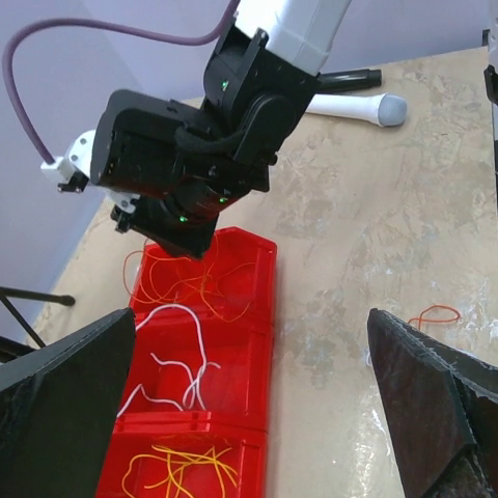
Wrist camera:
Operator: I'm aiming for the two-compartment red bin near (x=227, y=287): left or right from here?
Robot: left
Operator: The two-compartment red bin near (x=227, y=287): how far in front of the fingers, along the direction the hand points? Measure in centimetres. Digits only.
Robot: 26.4
